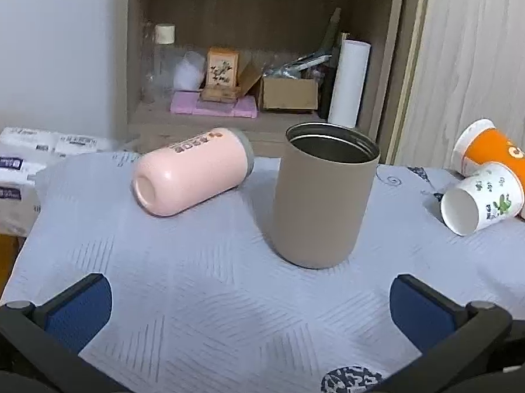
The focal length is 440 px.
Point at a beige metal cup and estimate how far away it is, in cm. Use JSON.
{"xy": [303, 220], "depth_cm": 32.6}
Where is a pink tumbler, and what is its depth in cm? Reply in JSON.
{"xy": [174, 178], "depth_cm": 36.6}
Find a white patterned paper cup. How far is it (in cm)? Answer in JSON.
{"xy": [485, 199], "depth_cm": 38.6}
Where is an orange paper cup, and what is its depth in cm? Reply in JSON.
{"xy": [482, 143], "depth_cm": 48.3}
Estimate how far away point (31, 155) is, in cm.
88.4
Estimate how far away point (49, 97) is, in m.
1.083
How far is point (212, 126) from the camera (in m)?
0.806
